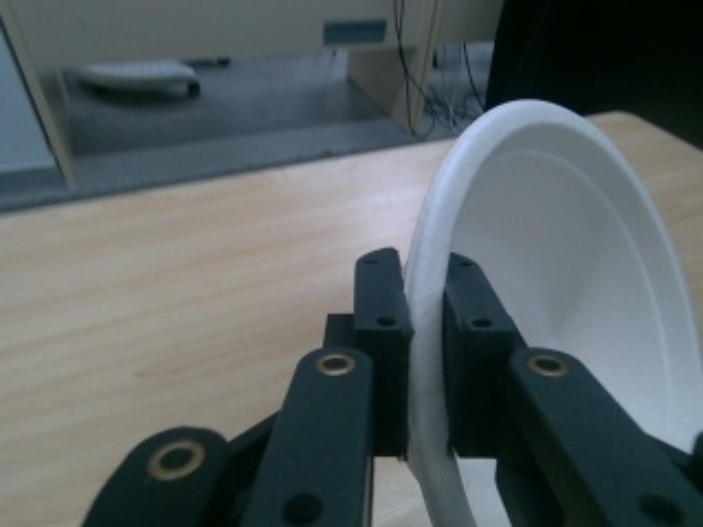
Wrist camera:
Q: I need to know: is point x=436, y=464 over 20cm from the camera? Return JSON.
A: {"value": false}
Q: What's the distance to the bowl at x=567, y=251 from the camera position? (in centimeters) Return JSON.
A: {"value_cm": 18.1}
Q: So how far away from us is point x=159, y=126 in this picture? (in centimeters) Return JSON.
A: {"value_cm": 171.0}
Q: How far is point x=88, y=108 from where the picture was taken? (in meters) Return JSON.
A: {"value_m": 1.757}
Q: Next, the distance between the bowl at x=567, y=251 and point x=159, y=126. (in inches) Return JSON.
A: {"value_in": 69.9}
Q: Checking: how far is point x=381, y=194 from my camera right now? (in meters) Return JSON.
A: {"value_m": 0.435}
